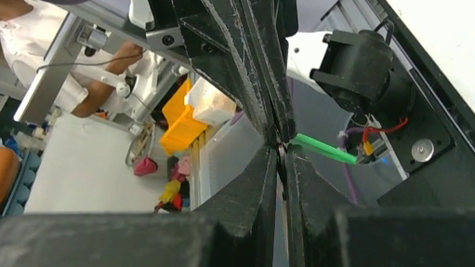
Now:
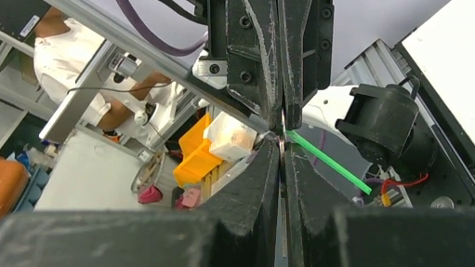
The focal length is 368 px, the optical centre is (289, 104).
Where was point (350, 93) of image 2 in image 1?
[324, 40]
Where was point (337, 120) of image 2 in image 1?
[312, 70]
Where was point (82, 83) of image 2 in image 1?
[51, 59]
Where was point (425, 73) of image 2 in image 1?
[401, 17]
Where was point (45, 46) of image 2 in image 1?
[10, 30]
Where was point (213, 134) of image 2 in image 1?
[194, 99]
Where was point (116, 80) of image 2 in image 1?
[88, 54]
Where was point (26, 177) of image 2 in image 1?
[17, 161]
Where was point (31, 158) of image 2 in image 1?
[19, 143]
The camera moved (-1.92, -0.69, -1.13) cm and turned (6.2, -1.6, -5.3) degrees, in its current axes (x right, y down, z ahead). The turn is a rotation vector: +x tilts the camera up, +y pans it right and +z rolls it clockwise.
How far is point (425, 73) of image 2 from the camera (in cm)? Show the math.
Same point in image 1: (401, 17)
Lens distortion: small
Without the rotation = (401, 17) rotated by (-6.2, 1.6, 5.3) degrees = (416, 69)
Parallax in x = 416 - 425 = -9 px, too small to triangulate
Estimated depth ≈ 58.9 cm
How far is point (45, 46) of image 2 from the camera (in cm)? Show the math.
Same point in image 1: (10, 30)
Lens distortion: small
Without the rotation = (10, 30) rotated by (-6.2, 1.6, 5.3) degrees = (37, 48)
Parallax in x = 37 - 45 = -8 px, too small to triangulate
Estimated depth ≈ 127.0 cm
